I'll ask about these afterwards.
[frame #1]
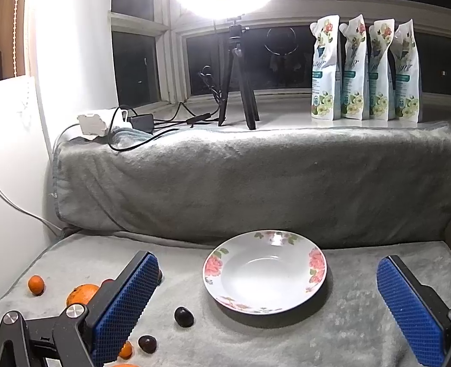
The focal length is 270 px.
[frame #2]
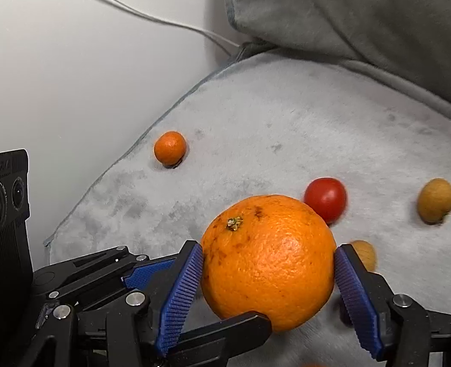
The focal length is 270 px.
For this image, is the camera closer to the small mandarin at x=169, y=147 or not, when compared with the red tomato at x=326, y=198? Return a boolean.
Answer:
False
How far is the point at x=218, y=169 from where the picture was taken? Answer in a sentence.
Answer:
The estimated depth of the point at x=218, y=169 from the camera is 255 mm.
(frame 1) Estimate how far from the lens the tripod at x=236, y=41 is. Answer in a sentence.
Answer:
The camera is separated from the tripod at x=236, y=41 by 460 mm.
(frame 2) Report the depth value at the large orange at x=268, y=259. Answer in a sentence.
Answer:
From where the picture was taken, the large orange at x=268, y=259 is about 102 mm away.
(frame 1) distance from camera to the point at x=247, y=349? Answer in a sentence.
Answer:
The z-distance from the camera to the point at x=247, y=349 is 275 mm.
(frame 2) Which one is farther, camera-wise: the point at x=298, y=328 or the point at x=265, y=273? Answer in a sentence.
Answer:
Between the point at x=298, y=328 and the point at x=265, y=273, the more distant from the lens is the point at x=298, y=328.
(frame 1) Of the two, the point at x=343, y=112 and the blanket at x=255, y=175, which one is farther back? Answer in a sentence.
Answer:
Of the pair the point at x=343, y=112 and the blanket at x=255, y=175, the one farther out is the point at x=343, y=112.
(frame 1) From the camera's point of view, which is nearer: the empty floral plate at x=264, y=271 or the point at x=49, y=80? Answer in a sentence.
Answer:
Of the empty floral plate at x=264, y=271 and the point at x=49, y=80, the camera is closer to the empty floral plate at x=264, y=271.
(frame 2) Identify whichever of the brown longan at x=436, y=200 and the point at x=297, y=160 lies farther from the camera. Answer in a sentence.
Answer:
Given the brown longan at x=436, y=200 and the point at x=297, y=160, the farther one from the lens is the point at x=297, y=160.
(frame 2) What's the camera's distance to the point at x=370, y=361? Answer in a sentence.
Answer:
Along the camera's viewing axis, the point at x=370, y=361 is 114 mm out.
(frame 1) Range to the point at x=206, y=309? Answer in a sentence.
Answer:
The range from the camera to the point at x=206, y=309 is 344 mm.
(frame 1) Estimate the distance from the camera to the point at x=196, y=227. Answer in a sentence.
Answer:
The point at x=196, y=227 appears at a camera distance of 472 mm.
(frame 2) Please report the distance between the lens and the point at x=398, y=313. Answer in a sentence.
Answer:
The point at x=398, y=313 has a depth from the camera of 60 mm.
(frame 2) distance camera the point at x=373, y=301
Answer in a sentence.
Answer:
The point at x=373, y=301 has a depth from the camera of 69 mm.
